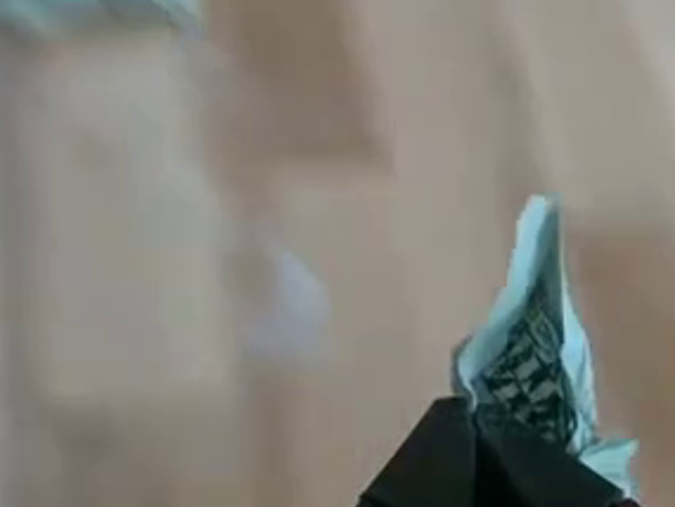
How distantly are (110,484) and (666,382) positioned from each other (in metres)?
0.13

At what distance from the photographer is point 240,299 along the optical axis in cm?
16.7

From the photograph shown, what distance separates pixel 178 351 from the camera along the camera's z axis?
0.16 m

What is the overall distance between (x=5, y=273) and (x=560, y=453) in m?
0.12

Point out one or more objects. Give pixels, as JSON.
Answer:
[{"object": "pale green paper packet", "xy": [543, 363]}]

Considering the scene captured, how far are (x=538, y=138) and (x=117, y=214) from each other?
0.11m

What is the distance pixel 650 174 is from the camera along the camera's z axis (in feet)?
0.67

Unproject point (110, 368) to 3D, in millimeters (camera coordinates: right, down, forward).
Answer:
(-45, 23, 156)

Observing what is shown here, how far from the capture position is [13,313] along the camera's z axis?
6.13 inches

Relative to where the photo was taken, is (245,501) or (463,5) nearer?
(245,501)

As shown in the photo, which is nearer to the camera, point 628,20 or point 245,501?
point 245,501

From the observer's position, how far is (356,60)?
0.20 metres

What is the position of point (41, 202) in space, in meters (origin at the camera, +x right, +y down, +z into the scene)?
(-0.061, -0.010, 0.165)

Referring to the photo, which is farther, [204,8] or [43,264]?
[204,8]

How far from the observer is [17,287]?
15.8cm

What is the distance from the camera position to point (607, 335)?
184 mm

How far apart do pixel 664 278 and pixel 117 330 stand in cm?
13.4

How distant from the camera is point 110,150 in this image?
173mm
